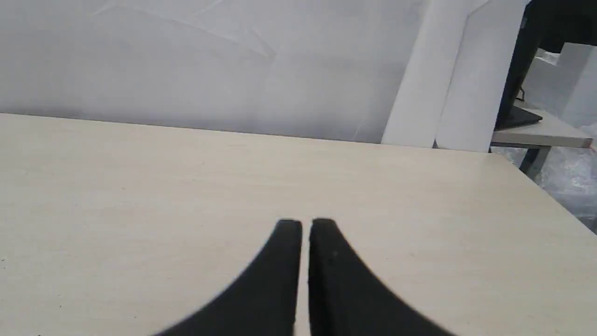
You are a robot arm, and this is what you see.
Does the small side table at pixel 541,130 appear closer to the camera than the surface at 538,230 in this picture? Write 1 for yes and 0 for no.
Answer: 0
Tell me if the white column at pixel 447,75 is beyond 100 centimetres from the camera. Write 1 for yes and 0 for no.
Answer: 0
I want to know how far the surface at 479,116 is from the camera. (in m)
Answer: 0.778 metres, roughly.
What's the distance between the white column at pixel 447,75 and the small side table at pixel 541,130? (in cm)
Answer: 41.9 centimetres
